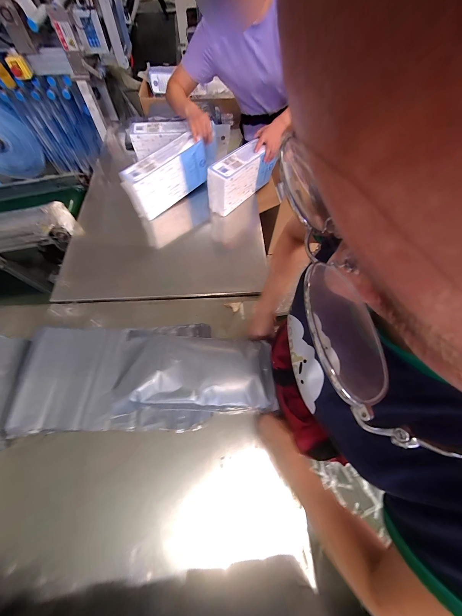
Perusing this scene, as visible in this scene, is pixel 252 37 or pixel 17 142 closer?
pixel 252 37

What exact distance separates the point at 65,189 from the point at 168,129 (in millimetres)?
479

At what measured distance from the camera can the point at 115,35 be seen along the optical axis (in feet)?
3.47

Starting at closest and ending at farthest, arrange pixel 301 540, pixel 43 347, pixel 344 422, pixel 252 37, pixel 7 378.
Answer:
pixel 344 422 → pixel 301 540 → pixel 7 378 → pixel 43 347 → pixel 252 37

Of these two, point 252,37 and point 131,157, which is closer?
point 252,37

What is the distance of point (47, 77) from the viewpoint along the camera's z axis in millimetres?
1061

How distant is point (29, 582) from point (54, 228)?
94.5 centimetres

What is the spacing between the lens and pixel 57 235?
2.697 feet

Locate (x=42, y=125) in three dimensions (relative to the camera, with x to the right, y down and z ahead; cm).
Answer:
(-102.7, -99.7, 123.3)

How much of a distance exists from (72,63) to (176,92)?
66.6 cm

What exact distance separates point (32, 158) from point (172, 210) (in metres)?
1.20

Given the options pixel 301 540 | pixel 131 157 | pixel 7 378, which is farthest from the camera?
pixel 131 157

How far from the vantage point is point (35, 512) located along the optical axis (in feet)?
1.97

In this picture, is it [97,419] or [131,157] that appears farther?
[131,157]

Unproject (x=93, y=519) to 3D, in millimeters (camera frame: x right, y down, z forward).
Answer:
(-382, 589, 628)

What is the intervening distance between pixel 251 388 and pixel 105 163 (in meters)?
1.53

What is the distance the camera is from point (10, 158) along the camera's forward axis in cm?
133.2

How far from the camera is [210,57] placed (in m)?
0.79

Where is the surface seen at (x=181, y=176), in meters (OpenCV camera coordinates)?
(-0.184, -0.489, 0.841)

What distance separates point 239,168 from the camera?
77.3 cm

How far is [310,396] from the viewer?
0.27 meters

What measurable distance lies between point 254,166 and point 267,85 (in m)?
0.28

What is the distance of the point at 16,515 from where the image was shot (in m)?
0.58
